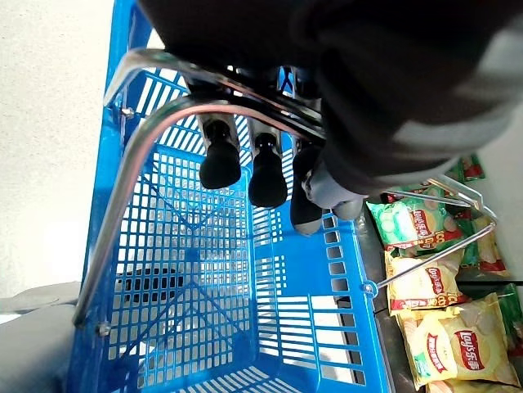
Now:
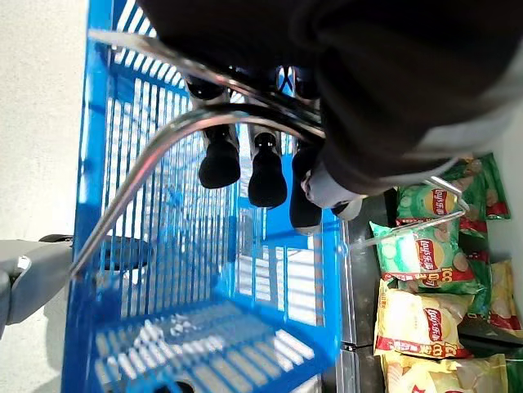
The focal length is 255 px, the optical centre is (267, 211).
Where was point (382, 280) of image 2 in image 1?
[386, 252]
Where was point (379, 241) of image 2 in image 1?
[378, 218]
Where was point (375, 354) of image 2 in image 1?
[391, 314]
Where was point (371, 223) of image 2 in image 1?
[368, 203]
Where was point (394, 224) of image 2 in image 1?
[387, 201]
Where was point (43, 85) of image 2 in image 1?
[36, 134]
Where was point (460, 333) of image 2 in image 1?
[457, 282]
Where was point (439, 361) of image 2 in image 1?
[444, 309]
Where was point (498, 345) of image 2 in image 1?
[489, 284]
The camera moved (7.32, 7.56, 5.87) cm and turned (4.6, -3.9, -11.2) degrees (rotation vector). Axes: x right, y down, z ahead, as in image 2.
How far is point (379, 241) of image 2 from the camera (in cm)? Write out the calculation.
In image 1: (378, 218)
Lens distortion: small
Corrected for the turn = (378, 218) rotated by (-4.6, 3.9, 11.2) degrees = (395, 263)
Parallax in y = 263 - 241 = 22 px
Pixels from centre = 263 - 211 = 52 px
Depth = (focal length * move down - pixels from centre * move ahead) / parallax = (255 * 7.56 - 52 * 5.87) / 22 = (1927.8 - 305.24) / 22 = 1622.56 / 22 = 73.8 cm
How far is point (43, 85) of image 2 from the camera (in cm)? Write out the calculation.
In image 1: (36, 134)
Lens distortion: small
Corrected for the turn = (36, 134) rotated by (-4.6, 3.9, 11.2) degrees = (87, 121)
Parallax in x = 87 - 43 = 44 px
Pixels from centre = 87 - 267 = -180 px
Depth = (focal length * move right - pixels from centre * move ahead) / parallax = (255 * 7.32 - (-180) * 5.87) / 44 = (1866.6 - (-1056.6)) / 44 = 2923.2 / 44 = 66.4 cm
